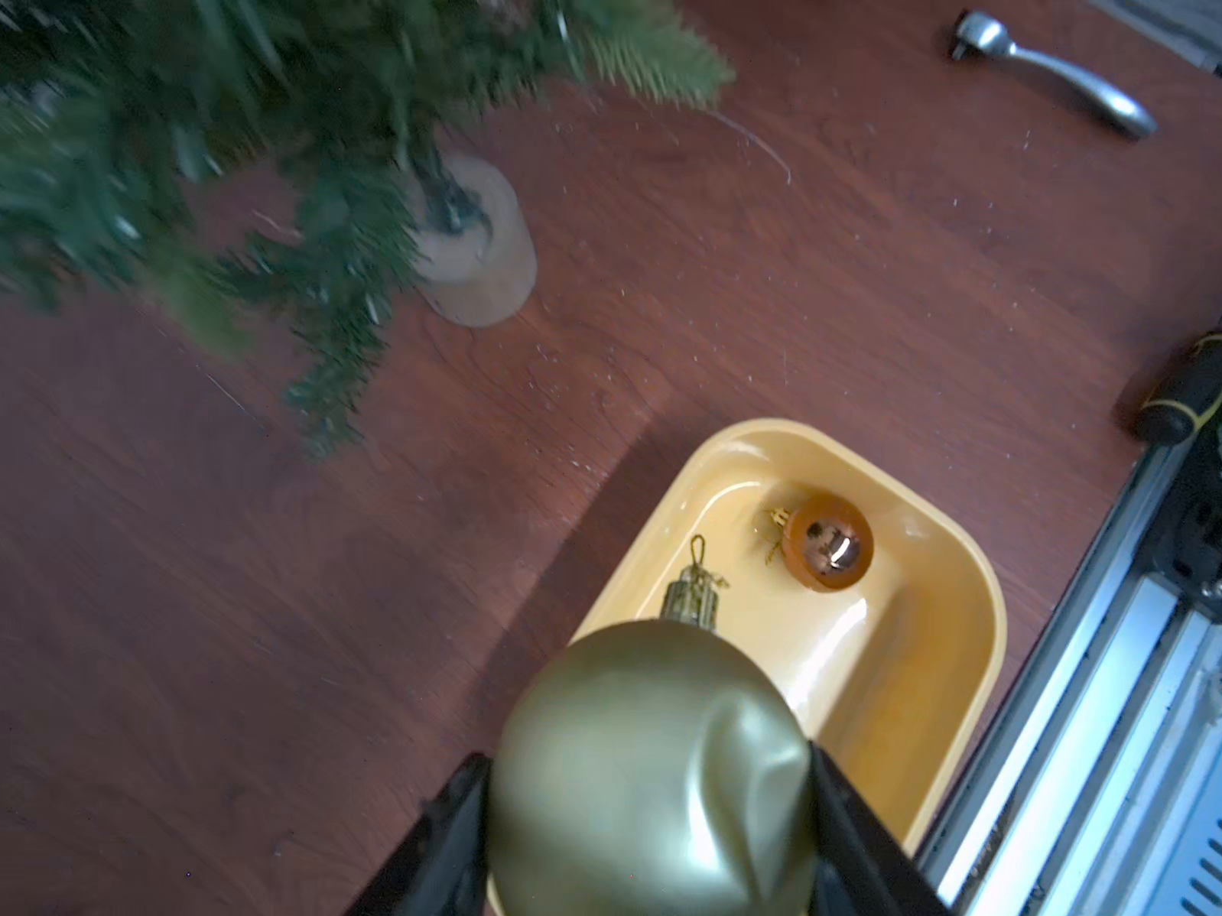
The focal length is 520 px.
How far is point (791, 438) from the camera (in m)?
0.260
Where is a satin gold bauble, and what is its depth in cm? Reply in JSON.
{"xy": [648, 794], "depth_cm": 7.0}
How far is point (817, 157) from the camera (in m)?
0.359
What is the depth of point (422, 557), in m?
0.308
